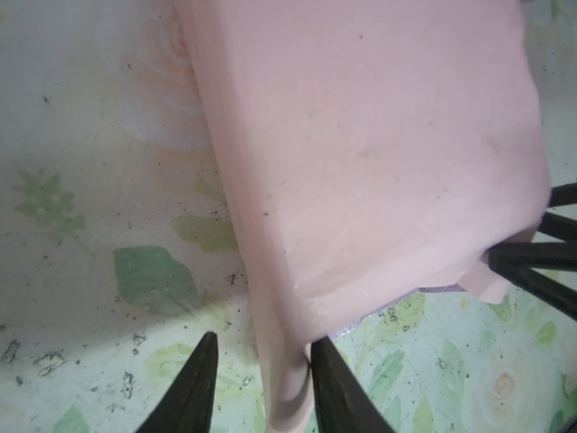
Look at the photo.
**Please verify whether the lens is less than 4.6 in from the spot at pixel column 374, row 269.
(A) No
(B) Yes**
(B)

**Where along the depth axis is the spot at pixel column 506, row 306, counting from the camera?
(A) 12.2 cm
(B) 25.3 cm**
(B)

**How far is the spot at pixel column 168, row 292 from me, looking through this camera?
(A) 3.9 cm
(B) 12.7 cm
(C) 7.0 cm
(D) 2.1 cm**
(B)

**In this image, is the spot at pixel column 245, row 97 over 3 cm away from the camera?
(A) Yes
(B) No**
(A)

